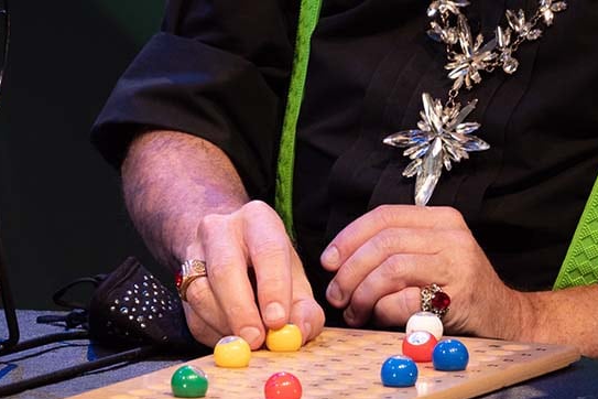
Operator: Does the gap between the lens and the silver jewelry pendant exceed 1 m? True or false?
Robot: True.
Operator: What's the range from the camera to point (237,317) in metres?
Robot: Around 1.37 m.
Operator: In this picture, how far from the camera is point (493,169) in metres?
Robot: Around 1.55 m.
